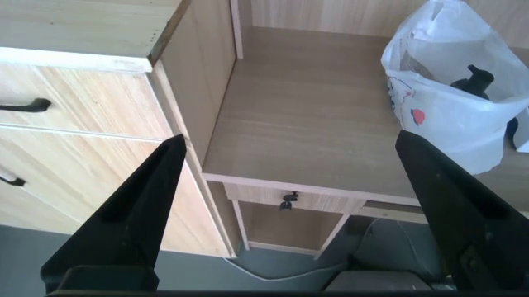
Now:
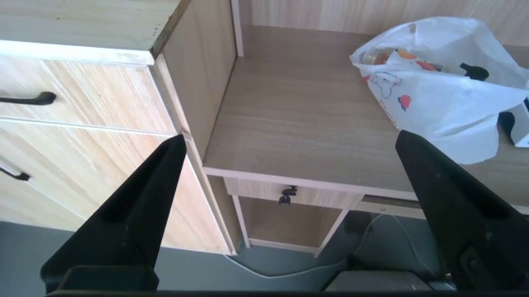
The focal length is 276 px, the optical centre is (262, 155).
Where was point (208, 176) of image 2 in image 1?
[208, 181]
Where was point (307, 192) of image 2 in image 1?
[308, 198]
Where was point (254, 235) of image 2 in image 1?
[254, 238]
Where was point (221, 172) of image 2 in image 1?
[220, 178]
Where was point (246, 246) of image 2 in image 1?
[246, 249]
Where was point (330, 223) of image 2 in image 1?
[330, 227]
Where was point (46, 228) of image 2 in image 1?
[44, 231]
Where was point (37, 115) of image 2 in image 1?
[32, 121]
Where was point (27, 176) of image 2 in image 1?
[23, 182]
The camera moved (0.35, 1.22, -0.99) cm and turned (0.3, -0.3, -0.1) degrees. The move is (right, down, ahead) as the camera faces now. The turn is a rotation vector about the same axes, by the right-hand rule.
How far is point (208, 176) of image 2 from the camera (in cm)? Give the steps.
In image 1: (208, 181)
Lens distortion: small
Without the rotation = (208, 181) rotated by (-0.3, 0.3, 0.1) degrees = (209, 182)
Shift in y = 182 - 176 = 6 px, too small to triangulate
Depth by eye ≈ 54.1 cm
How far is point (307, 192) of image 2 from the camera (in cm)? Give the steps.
In image 1: (308, 198)
Lens distortion: small
Without the rotation = (308, 198) rotated by (-0.3, 0.3, 0.1) degrees = (309, 200)
Shift in y = 200 - 192 = 8 px, too small to triangulate
Depth by eye ≈ 55.4 cm
